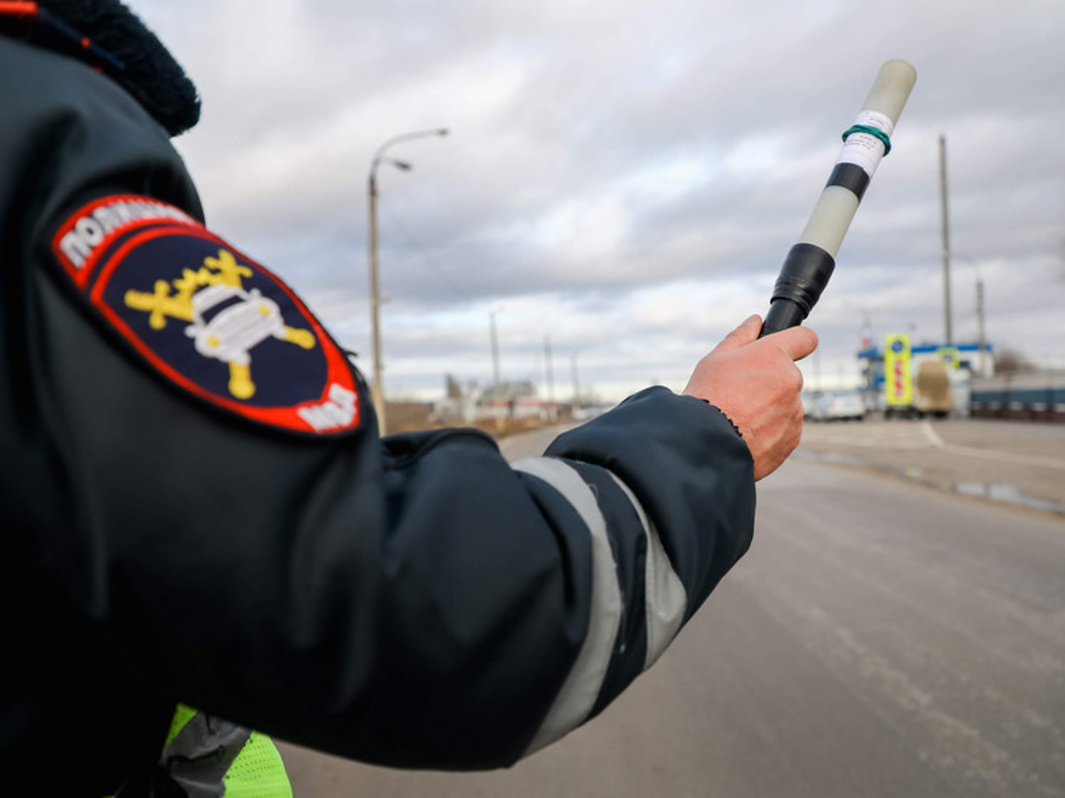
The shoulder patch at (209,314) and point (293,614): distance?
88 mm

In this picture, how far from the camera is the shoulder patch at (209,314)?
385 mm

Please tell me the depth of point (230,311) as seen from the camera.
389 mm

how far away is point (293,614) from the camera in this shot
376 mm

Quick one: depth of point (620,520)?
423 mm

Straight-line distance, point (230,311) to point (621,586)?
143 mm

